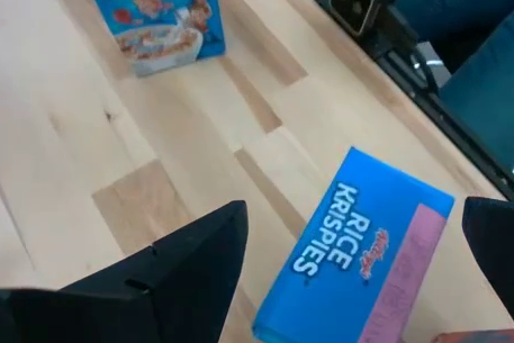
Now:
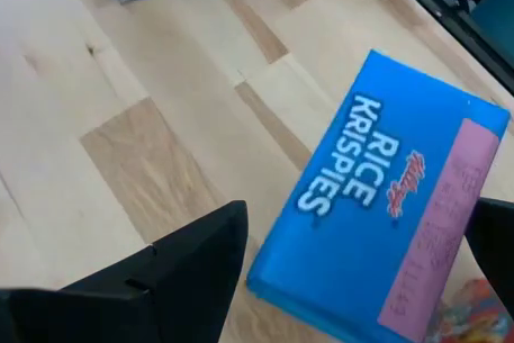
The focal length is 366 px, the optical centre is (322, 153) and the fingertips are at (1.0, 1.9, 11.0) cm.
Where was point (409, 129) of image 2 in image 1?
[378, 211]
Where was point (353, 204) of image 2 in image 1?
[335, 267]
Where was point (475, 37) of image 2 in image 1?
[443, 115]
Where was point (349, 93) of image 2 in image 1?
[333, 181]
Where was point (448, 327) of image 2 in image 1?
out of view
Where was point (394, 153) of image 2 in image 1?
[366, 229]
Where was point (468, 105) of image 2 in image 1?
[422, 192]
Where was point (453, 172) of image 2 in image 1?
[410, 245]
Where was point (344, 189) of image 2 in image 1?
[328, 256]
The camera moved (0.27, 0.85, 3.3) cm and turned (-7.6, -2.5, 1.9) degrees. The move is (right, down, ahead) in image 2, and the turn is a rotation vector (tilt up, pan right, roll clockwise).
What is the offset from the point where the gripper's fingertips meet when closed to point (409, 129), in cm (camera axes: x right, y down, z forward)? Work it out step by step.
Match in image 1: (378, 211)
Lens distortion: small
With the camera's turn undone = (378, 211) rotated by (7.6, 2.5, -1.9) degrees = (395, 160)
Parallax in y = 160 - 129 = 31 px
Pixels from centre = 160 - 153 = 7 px
Depth = (focal length × move down - pixels from centre × move ahead) / parallax = (366 × 0.85 - 7 × 3.3) / 31 = (311.1 - 23.1) / 31 = 288 / 31 = 9.3 cm
Right of the camera = (x - centre x) × depth / focal length = (409 - 322) × 9.3 / 366 = 2.2 cm
Down from the camera = (y - centre y) × depth / focal length = (129 - 153) × 9.3 / 366 = -0.6 cm
Offset = (right, down, depth) - fingertips = (2.2, -0.6, 9.3) - (1.0, 1.9, 11.0) = (1.2, -2.5, -1.7) cm
If I closed now, would that point be between the fingertips? no
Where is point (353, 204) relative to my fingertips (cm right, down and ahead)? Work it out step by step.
Match in image 1: (335, 267)
Lens distortion: small
With the camera's turn undone = (335, 267) rotated by (7.6, 2.5, -1.9) degrees = (353, 215)
Parallax in y = 215 - 204 = 11 px
Pixels from centre = 215 - 153 = 62 px
Depth = (focal length × move down - pixels from centre × move ahead) / parallax = (366 × 0.85 - 62 × 3.3) / 11 = (311.1 - 204.6) / 11 = 106.5 / 11 = 9.7 cm
Right of the camera = (x - centre x) × depth / focal length = (353 - 322) × 9.7 / 366 = 0.8 cm
Down from the camera = (y - centre y) × depth / focal length = (204 - 153) × 9.7 / 366 = 1.4 cm
Offset = (right, down, depth) - fingertips = (0.8, 1.4, 9.7) - (1.0, 1.9, 11.0) = (-0.2, -0.5, -1.3) cm
If I closed now, would that point be between the fingertips? yes
